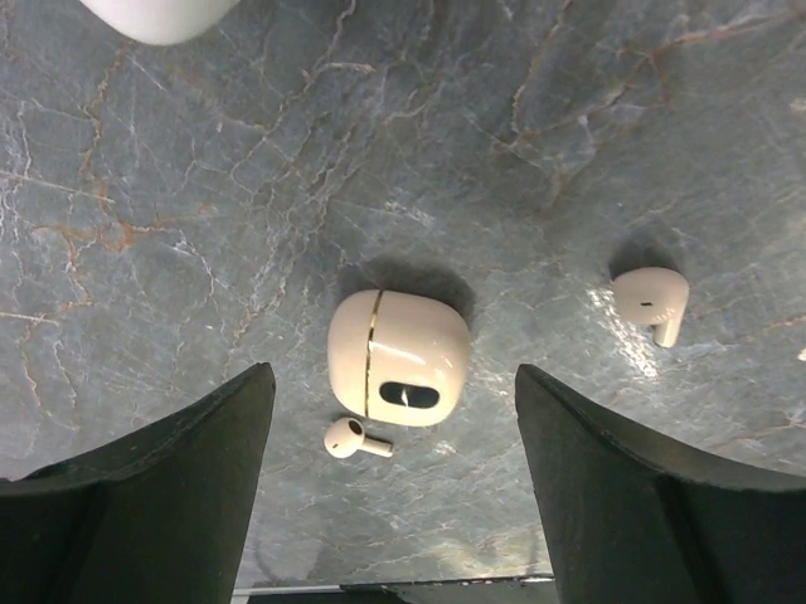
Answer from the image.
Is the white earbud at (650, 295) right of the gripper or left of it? Right
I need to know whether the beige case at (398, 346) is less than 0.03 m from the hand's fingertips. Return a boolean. True
